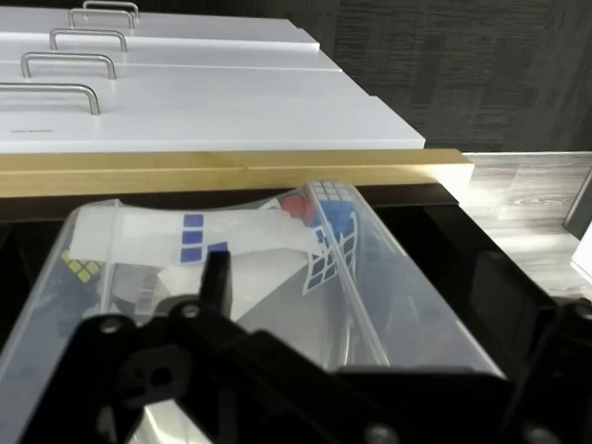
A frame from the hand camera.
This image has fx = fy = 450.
Of the two, pixel (507,103) and the wooden counter at (149,175), which is closest to the camera? Format: JSON
Answer: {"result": "wooden counter at (149,175)"}
Which lies at a shorter distance from the camera: pixel (586,232) or pixel (560,86)? Format: JSON
Answer: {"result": "pixel (560,86)"}
Is pixel (496,201) less than 10 feet out from the lens? Format: JSON
Answer: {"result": true}
Estimate the distance between the camera and pixel (390,215). (in feet) Format: JSON
Answer: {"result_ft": 1.4}
Find the depth of pixel (34,222). (in feet) Format: JSON
Answer: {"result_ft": 1.1}
the depth at pixel (566,281)? (in feet) Format: JSON
Answer: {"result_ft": 6.5}
